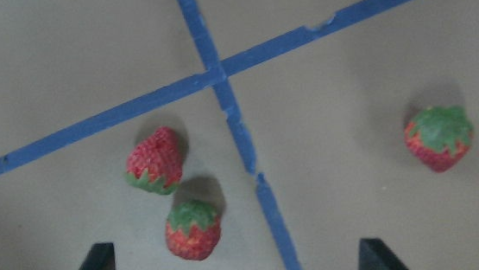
What does the strawberry at column 439, row 133 measure across? Reply in plain English.
=> 1.2 inches wide.
